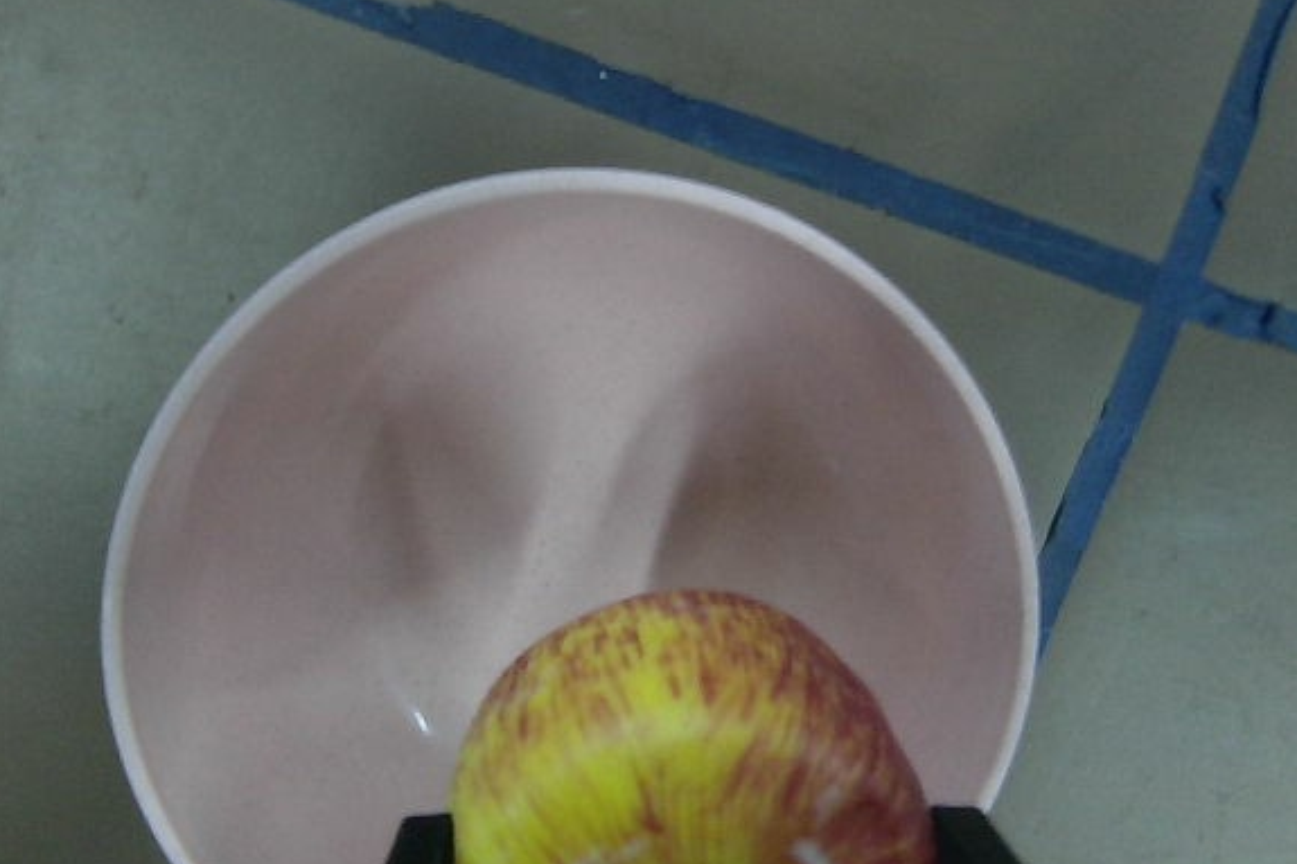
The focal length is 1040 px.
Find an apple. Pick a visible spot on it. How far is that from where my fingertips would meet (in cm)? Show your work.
Where the fingertips would meet: pixel (686, 856), depth ≈ 16.0 cm
Apple: pixel (686, 804), depth ≈ 13.0 cm
Forward = object depth - fingertip depth = 13.0 - 16.0 = -3.0 cm
Right of the fingertips ≈ -0.2 cm
Down from the fingertips ≈ -1.7 cm
Straight-line distance = √(forward² + right² + down²) = √((-3.0)² + (-0.2)² + (-1.7)²) = 3.5 cm
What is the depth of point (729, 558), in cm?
23.5
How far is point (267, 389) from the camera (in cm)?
17.3
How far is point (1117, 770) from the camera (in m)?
0.257
